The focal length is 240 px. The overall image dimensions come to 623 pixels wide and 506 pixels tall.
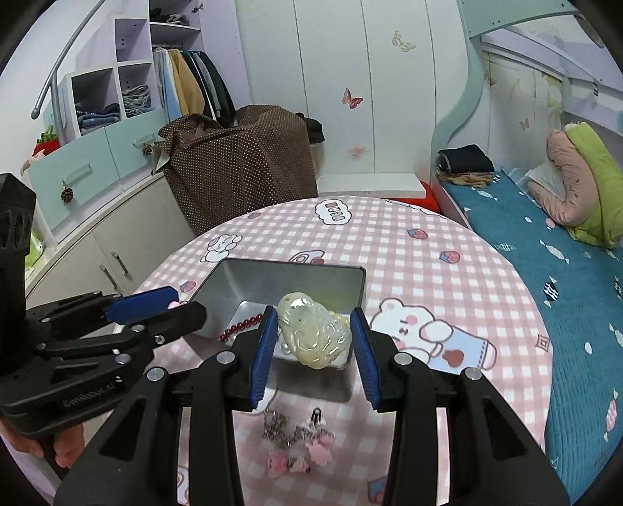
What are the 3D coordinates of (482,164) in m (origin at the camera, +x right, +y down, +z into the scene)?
(0.942, -0.488, 1.013)

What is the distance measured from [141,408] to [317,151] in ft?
5.14

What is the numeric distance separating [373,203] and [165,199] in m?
0.87

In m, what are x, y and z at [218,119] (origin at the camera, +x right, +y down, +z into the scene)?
(-0.529, -0.763, 1.147)

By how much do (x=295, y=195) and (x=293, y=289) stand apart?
83.8 cm

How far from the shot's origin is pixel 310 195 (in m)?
1.16

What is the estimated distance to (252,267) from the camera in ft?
0.76

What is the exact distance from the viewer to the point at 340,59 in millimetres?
1054

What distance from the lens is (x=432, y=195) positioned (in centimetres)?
124.7

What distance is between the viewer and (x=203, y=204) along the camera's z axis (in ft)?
3.10

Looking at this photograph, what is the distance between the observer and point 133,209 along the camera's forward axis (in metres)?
0.71

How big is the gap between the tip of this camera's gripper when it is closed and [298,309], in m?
0.01

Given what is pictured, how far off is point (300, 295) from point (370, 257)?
0.20 metres

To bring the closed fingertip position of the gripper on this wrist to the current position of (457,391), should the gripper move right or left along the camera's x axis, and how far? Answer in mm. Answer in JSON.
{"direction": "right", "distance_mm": 48}

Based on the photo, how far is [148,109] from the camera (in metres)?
0.80

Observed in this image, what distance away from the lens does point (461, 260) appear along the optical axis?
0.28 m

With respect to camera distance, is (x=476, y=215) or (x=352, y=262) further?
(x=476, y=215)

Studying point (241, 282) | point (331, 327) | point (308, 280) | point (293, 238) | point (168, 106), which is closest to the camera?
point (331, 327)

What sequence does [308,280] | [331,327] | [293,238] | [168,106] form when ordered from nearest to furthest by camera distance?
[331,327], [308,280], [293,238], [168,106]

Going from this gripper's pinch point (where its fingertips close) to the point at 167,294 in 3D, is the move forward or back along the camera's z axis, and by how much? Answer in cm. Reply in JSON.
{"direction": "forward", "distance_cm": 2.3}

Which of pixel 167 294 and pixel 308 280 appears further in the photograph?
pixel 308 280

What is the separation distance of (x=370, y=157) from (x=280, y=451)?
1535mm

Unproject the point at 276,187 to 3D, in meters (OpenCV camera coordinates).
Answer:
(-0.125, -0.235, 0.830)

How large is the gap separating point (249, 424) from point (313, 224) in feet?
1.03

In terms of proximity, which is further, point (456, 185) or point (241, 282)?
point (456, 185)

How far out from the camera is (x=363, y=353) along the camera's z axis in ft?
0.29

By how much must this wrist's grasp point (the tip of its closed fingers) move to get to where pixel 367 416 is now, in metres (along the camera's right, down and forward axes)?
(0.043, 0.092, 0.025)
